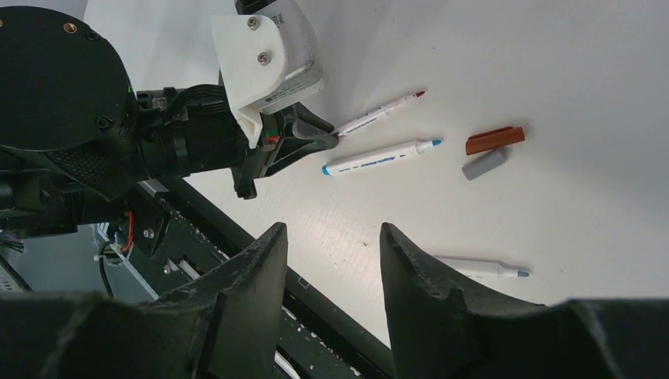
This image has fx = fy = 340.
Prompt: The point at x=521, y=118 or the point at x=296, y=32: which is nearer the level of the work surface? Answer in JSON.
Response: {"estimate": "point at x=521, y=118"}

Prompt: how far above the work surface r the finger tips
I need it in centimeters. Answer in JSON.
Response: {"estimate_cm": 15.8}

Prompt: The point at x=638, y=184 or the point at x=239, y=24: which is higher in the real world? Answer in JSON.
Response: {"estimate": "point at x=239, y=24"}

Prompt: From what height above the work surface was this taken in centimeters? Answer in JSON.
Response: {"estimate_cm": 28.9}

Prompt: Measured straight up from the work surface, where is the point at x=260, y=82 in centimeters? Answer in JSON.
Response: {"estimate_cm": 15.8}

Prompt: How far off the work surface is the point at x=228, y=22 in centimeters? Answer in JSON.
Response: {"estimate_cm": 16.8}

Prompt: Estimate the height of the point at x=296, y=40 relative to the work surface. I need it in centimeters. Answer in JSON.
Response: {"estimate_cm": 15.4}

